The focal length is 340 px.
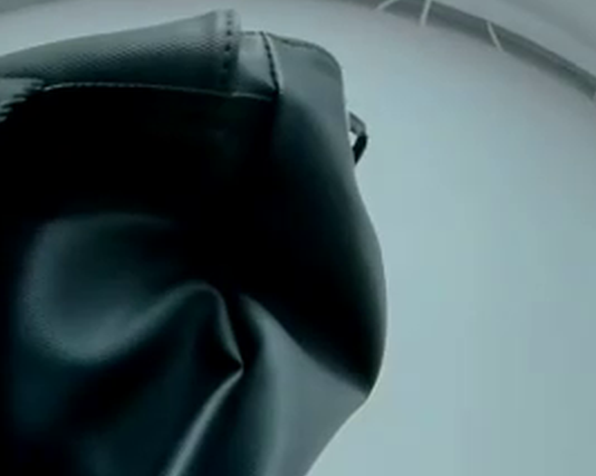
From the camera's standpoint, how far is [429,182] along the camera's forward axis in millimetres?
906

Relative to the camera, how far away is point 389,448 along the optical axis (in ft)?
1.864

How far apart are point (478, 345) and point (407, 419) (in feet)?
0.776

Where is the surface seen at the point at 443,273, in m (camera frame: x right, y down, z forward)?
(0.321, 0.067, 0.778)

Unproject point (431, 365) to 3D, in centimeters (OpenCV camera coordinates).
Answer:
(27.8, 23.5, 66.7)

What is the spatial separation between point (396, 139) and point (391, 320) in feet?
1.626

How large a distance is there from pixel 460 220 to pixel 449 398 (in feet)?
1.381

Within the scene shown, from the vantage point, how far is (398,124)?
0.992 m

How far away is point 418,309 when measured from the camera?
720mm

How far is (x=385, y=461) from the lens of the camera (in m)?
0.554

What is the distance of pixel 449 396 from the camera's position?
2.118ft

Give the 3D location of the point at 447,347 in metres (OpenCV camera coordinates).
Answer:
(0.316, 0.205, 0.695)

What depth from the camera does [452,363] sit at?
681mm

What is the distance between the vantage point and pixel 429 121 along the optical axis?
103.1 cm

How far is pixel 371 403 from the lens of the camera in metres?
0.601
